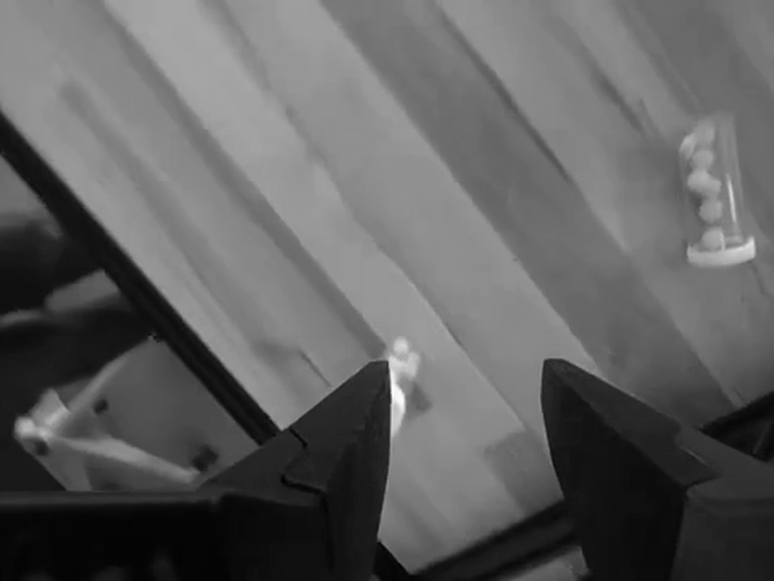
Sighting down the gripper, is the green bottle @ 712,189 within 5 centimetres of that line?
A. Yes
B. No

B

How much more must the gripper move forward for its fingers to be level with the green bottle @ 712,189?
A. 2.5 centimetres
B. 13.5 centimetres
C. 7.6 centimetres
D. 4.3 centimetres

B

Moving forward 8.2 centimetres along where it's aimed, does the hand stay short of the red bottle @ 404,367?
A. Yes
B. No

A

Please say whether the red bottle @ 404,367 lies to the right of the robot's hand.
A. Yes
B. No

B

